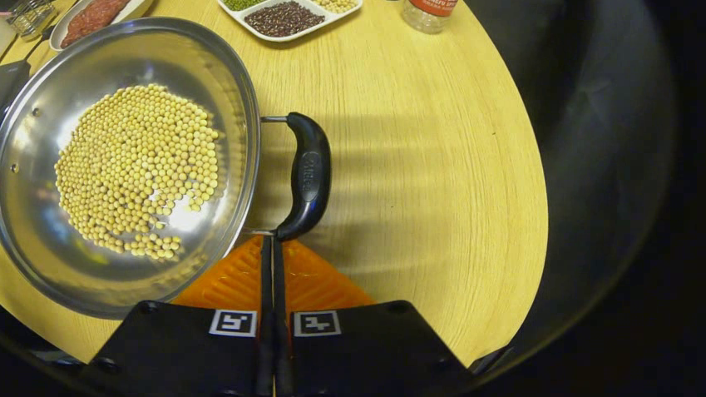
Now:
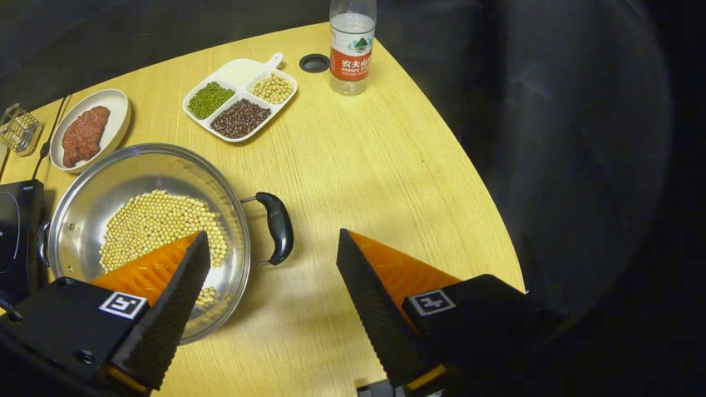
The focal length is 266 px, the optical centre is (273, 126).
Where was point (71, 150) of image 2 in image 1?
[75, 31]
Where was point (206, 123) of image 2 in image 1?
[240, 16]
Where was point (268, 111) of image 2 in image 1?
[320, 18]
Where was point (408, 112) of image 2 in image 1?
[484, 72]
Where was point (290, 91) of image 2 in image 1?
[352, 6]
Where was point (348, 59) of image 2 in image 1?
out of view
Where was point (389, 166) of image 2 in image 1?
[456, 122]
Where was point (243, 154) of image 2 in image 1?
[277, 59]
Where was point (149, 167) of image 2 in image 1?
[153, 49]
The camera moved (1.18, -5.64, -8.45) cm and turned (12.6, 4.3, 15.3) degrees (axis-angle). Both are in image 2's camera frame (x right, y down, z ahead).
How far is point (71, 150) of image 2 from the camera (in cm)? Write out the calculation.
In image 1: (75, 31)
Lens distortion: too large to triangulate
Depth ~ 39.8 cm
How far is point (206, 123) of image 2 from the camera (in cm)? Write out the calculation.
In image 1: (240, 16)
Lens distortion: too large to triangulate
Depth ~ 38.8 cm
